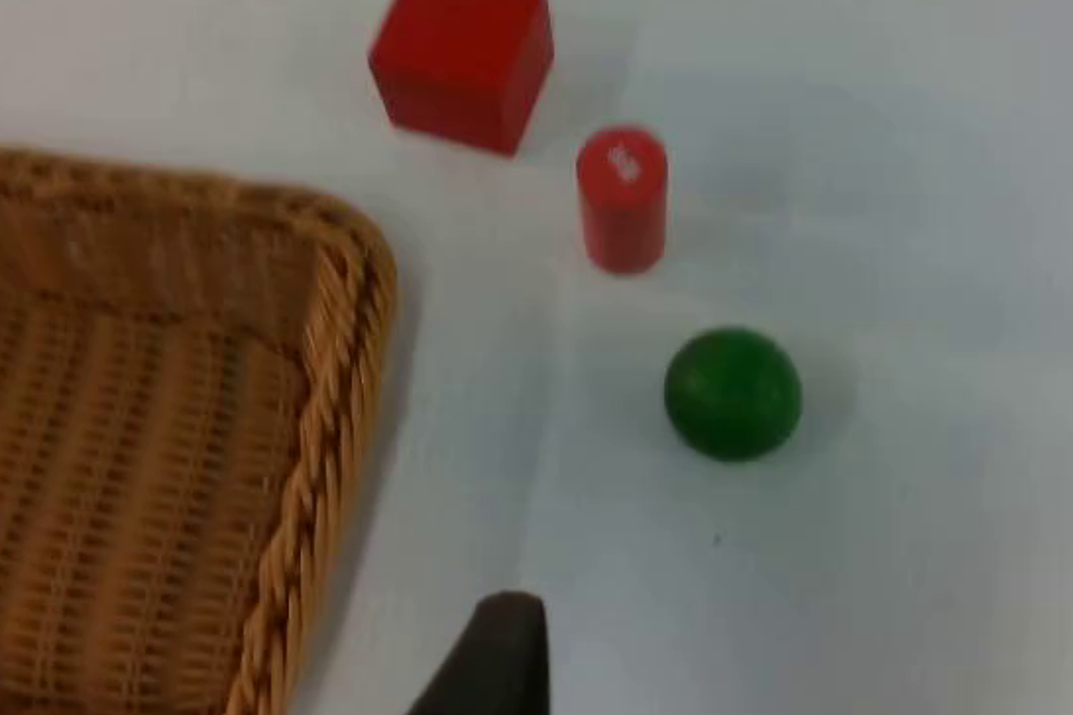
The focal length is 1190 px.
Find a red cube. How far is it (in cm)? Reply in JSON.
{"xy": [464, 52], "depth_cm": 40.6}
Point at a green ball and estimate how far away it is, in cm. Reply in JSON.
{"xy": [734, 391], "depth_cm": 36.8}
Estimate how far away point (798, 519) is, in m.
0.389
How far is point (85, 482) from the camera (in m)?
0.387
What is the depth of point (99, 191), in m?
0.370
